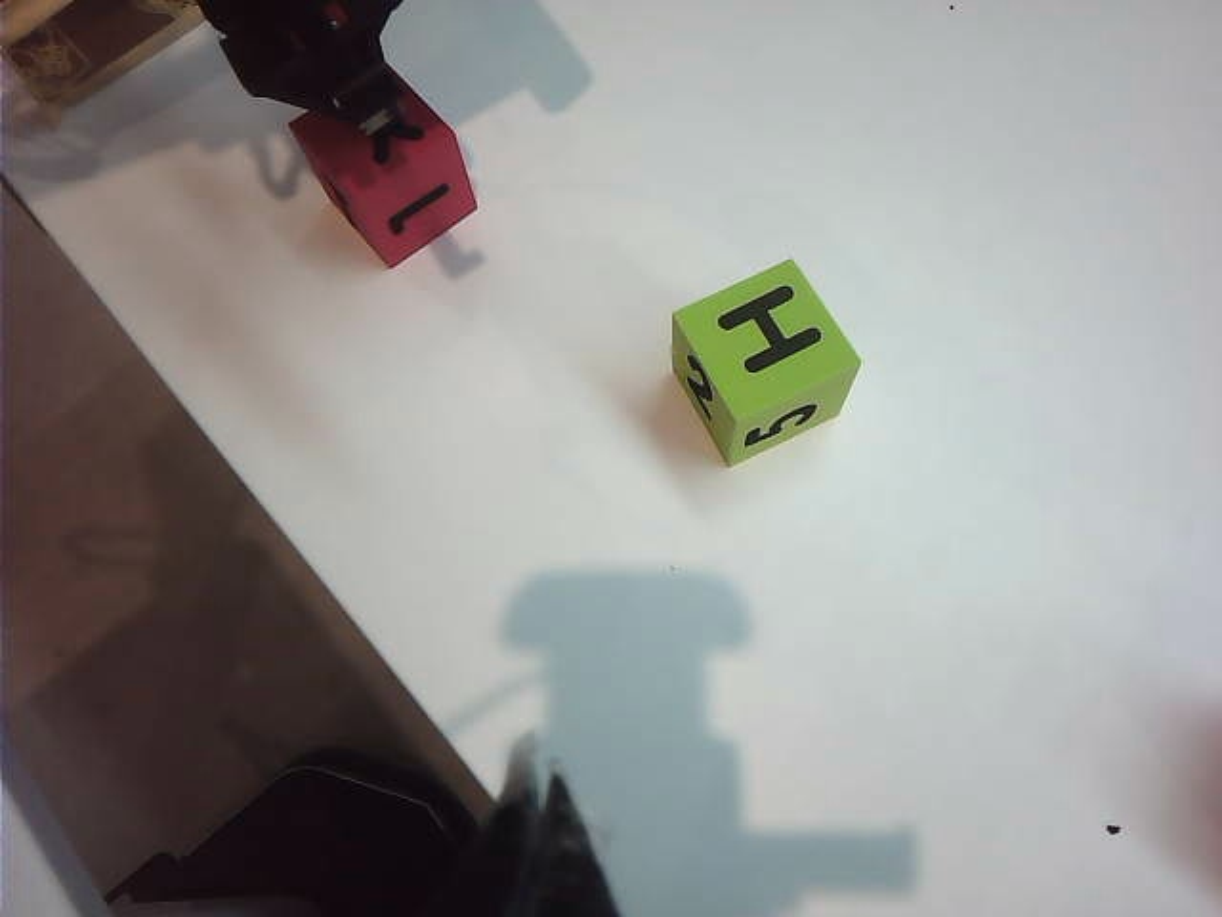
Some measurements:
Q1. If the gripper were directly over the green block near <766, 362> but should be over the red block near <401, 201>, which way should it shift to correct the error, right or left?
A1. left

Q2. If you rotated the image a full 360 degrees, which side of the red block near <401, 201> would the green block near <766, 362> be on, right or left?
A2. right

